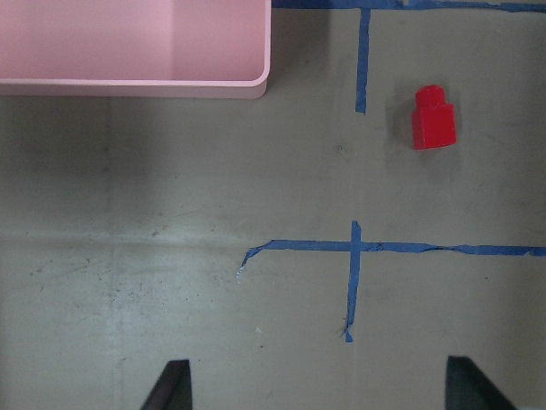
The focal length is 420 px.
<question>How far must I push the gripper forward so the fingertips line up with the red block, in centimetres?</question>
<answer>~24 centimetres</answer>
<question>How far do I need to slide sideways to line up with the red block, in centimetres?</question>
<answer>13 centimetres right</answer>
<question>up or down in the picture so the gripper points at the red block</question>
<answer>up</answer>
